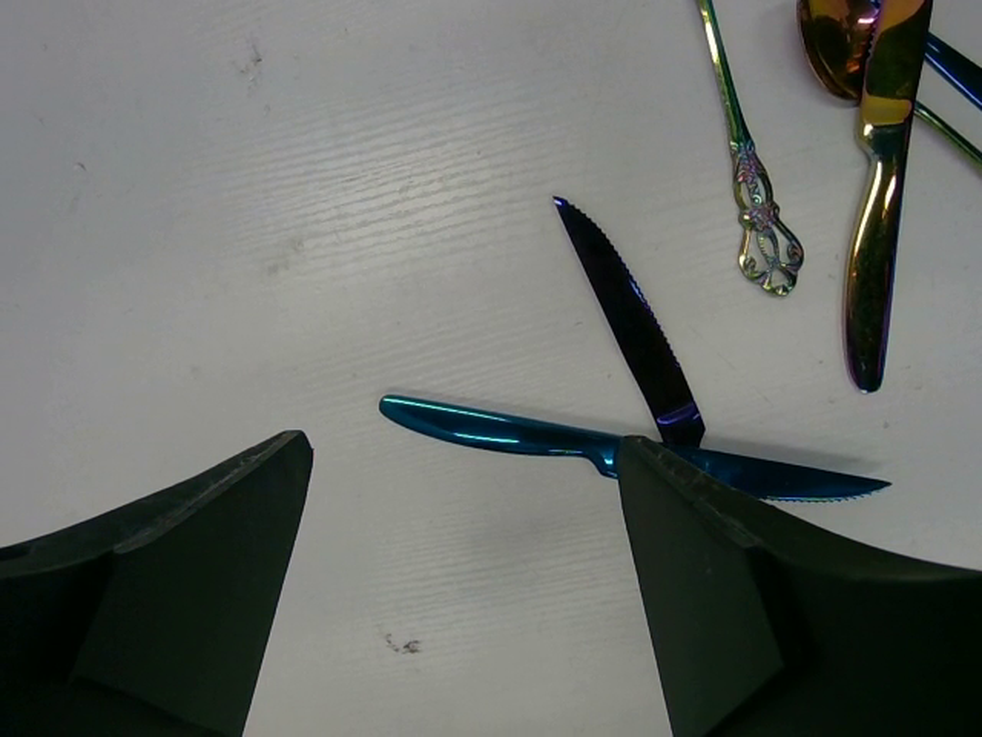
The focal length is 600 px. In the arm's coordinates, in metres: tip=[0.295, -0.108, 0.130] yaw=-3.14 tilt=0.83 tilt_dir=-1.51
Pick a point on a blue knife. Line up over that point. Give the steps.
Blue knife: pixel (462, 426)
Going straight down, the gripper lands at: (489, 401)
Gap right in the image ≈ -0.012 m
Gap up in the image ≈ -0.011 m
Image right, in the arm's axes = (cos(yaw), sin(yaw)) = (cos(-3.14), sin(-3.14)) = (-1.000, -0.002)
Image up, in the arm's axes = (-sin(yaw), cos(yaw)) = (0.002, -1.000)
Move = gap right · image right + gap up · image up = -0.012 · (-1.000, -0.002) + (-0.011) · (0.002, -1.000) = (0.012, 0.011) m
Goal = tip + move = (0.295, -0.108) + (0.012, 0.011) = (0.307, -0.097) m
Distance to move = √(0.012² + 0.011²) = 0.016 m
Lined up before moving (within 0.02 m)? 0.016 < 0.02, so yes
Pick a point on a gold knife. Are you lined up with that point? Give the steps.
Gold knife: pixel (895, 62)
Going straight down, the gripper lands at: (489, 401)
Gap right in the image ≈ 0.157 m
Gap up in the image ≈ 0.135 m
Image right, in the arm's axes = (cos(yaw), sin(yaw)) = (cos(-3.14), sin(-3.14)) = (-1.000, -0.002)
Image up, in the arm's axes = (-sin(yaw), cos(yaw)) = (0.002, -1.000)
Move = gap right · image right + gap up · image up = 0.157 · (-1.000, -0.002) + 0.135 · (0.002, -1.000) = (-0.157, -0.135) m
Goal = tip + move = (0.295, -0.108) + (-0.157, -0.135) = (0.138, -0.243) m
Distance to move = √((-0.157)² + (-0.135)²) = 0.207 m
Lined up (within 0.02 m)? 0.207 ≥ 0.02, so no
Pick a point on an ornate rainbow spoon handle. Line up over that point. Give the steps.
Ornate rainbow spoon handle: pixel (772, 254)
Going straight down, the gripper lands at: (489, 401)
Gap right in the image ≈ 0.118 m
Gap up in the image ≈ 0.064 m
Image right, in the arm's axes = (cos(yaw), sin(yaw)) = (cos(-3.14), sin(-3.14)) = (-1.000, -0.002)
Image up, in the arm's axes = (-sin(yaw), cos(yaw)) = (0.002, -1.000)
Move = gap right · image right + gap up · image up = 0.118 · (-1.000, -0.002) + 0.064 · (0.002, -1.000) = (-0.118, -0.064) m
Goal = tip + move = (0.295, -0.108) + (-0.118, -0.064) = (0.177, -0.172) m
Distance to move = √((-0.118)² + (-0.064)²) = 0.134 m
Lined up before moving (within 0.02 m)? 0.134 ≥ 0.02, so no
